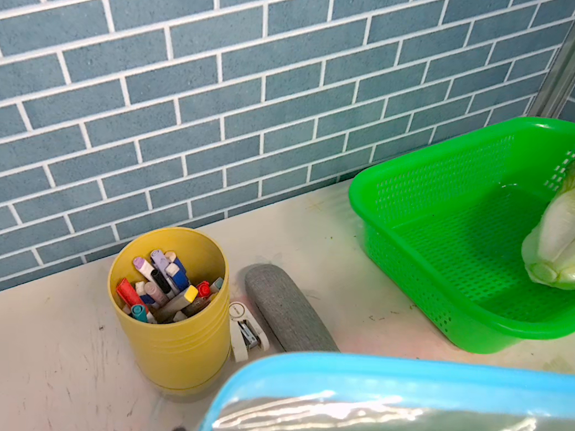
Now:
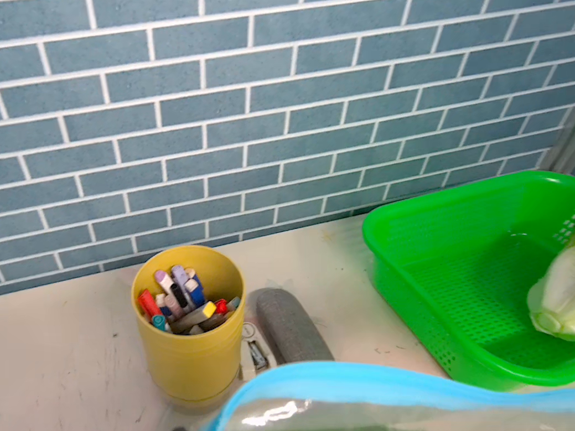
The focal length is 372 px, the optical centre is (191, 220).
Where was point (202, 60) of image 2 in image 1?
[166, 27]
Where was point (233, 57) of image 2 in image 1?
[199, 21]
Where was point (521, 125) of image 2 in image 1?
[507, 72]
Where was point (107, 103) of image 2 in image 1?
[68, 83]
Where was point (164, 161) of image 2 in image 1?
[137, 141]
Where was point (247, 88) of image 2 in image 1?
[217, 54]
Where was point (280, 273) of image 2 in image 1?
[268, 248]
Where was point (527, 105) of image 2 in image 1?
[512, 49]
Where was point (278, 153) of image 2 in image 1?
[257, 122]
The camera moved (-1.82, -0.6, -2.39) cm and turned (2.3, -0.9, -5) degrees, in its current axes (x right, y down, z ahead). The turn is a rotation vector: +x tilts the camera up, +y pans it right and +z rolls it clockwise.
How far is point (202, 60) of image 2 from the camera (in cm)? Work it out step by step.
In image 1: (166, 27)
Lens distortion: small, but non-square pixels can throw off triangulation
Depth: about 46.7 cm
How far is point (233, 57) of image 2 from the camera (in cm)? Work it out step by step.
In image 1: (199, 21)
Lens distortion: small, but non-square pixels can throw off triangulation
Depth: about 47.5 cm
